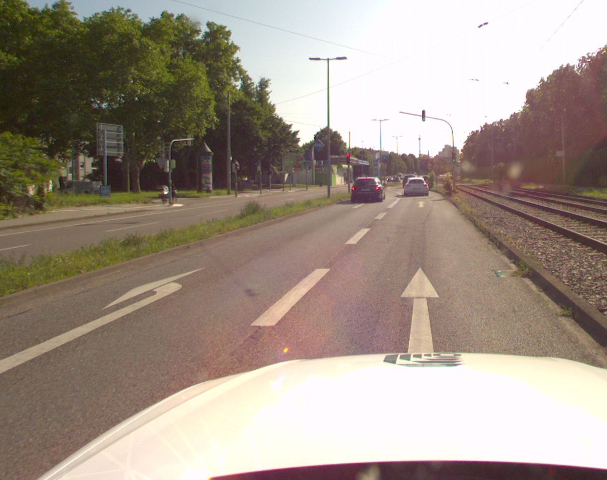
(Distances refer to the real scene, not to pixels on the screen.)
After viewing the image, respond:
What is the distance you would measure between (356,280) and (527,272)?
8.65 feet

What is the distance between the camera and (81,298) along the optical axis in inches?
289

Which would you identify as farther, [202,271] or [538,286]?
[202,271]

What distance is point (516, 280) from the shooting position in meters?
6.77

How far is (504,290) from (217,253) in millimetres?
6428

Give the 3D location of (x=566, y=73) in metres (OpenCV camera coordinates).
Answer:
(23.91, -14.79, 37.93)

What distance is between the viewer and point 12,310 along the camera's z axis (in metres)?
6.92

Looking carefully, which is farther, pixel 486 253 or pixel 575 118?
pixel 575 118

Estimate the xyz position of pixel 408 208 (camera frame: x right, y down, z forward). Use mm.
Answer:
(5259, -1472, 23008)

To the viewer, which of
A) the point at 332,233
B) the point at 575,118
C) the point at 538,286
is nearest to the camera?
the point at 538,286

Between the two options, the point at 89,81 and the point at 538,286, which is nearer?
the point at 538,286

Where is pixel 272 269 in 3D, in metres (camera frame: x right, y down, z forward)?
(-0.44, 0.47, 8.81)

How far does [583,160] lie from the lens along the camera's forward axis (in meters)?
36.6

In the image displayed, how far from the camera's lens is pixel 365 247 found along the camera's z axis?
426 inches

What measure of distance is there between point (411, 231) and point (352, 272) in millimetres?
5863

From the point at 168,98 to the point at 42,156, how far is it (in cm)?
2934

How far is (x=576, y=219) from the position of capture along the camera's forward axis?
13.9 m

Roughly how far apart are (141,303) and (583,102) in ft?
139

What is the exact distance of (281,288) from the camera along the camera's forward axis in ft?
23.4

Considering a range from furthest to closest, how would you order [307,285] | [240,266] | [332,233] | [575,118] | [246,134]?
1. [246,134]
2. [575,118]
3. [332,233]
4. [240,266]
5. [307,285]

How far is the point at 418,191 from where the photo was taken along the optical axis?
33.1m

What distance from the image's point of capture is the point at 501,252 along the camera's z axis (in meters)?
8.93

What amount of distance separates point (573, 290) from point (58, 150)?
220ft
